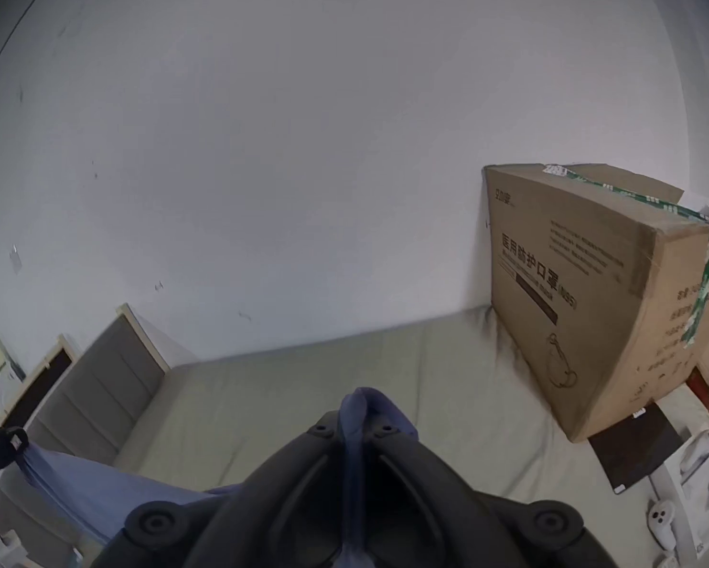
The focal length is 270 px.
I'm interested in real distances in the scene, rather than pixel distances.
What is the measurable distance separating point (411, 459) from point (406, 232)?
0.820m

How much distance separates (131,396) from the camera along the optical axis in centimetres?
82.6

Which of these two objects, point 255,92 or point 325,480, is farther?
point 255,92

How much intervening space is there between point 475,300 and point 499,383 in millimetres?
384

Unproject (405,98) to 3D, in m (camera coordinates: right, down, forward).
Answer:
(0.145, -0.533, 0.656)

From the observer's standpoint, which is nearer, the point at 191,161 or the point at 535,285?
the point at 535,285

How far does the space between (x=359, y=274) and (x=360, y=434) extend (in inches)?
32.61

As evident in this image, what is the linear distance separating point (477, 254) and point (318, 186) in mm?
568

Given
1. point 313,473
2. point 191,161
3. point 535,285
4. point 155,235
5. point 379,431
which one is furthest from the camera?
point 155,235

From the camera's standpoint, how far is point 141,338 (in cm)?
99.6

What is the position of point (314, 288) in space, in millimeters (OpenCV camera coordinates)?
(-140, 13, 935)

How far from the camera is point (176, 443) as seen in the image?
2.211 feet

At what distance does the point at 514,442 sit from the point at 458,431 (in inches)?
5.50

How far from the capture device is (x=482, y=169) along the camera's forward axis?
2.434ft

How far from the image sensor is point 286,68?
2.003 ft

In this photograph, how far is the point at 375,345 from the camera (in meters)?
0.914

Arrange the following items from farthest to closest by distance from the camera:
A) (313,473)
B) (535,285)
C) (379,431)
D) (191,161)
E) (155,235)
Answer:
(155,235) > (191,161) > (535,285) > (379,431) > (313,473)

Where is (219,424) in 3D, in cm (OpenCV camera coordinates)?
(-44.2, 44.9, 73.1)

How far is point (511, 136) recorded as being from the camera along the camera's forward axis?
68.2 centimetres

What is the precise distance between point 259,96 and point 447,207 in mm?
666

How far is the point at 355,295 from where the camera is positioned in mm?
946

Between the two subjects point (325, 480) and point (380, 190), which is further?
point (380, 190)

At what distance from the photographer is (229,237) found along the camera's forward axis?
0.849 metres
